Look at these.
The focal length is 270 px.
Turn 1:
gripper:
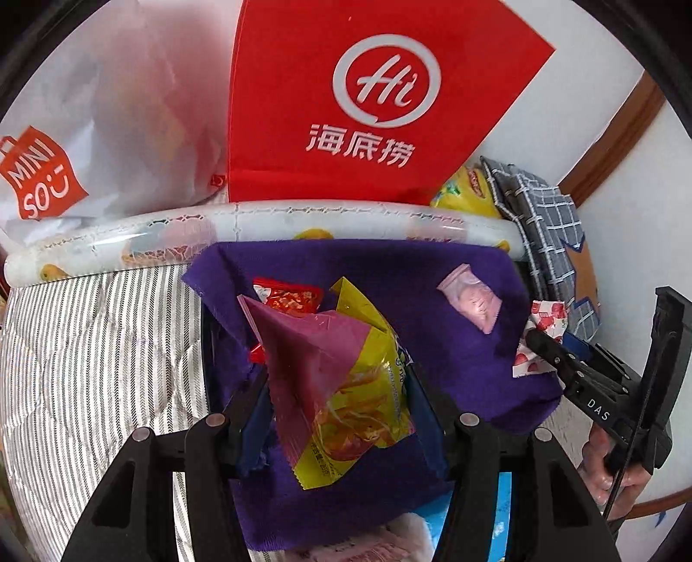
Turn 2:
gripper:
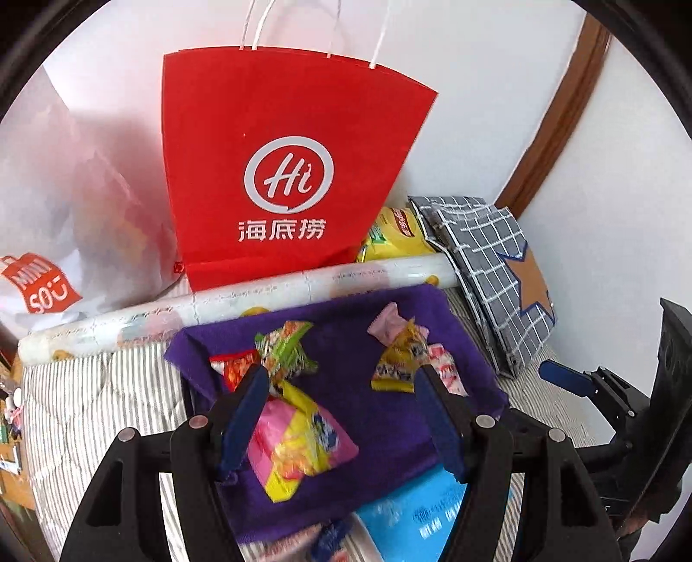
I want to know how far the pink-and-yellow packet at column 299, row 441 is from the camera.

17.3 cm.

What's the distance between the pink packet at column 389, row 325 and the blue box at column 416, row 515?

21.2 cm.

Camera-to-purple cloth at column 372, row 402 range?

26.9 cm.

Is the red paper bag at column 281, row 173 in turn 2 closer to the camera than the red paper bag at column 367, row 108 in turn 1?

No.

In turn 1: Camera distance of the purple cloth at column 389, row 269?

24.2 cm.

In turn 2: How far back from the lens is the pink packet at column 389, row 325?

31.2 cm.

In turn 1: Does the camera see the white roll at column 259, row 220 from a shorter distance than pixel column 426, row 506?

No.

